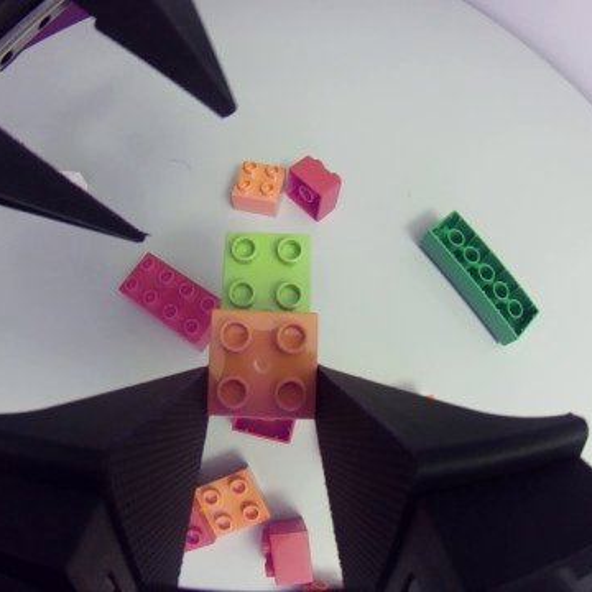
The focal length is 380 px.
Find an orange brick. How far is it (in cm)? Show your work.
Position in the image: (260, 365)
Endpoints: (208, 365), (318, 365)
Apparent span = 318 - 208 = 110 px
Real span ≈ 3.2 cm
Depth = focal length × real span / apparent span = 380 × 3.2 / 110 = 11.1 cm
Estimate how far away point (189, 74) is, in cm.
13.2
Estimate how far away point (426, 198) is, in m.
0.267
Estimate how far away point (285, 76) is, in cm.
32.7
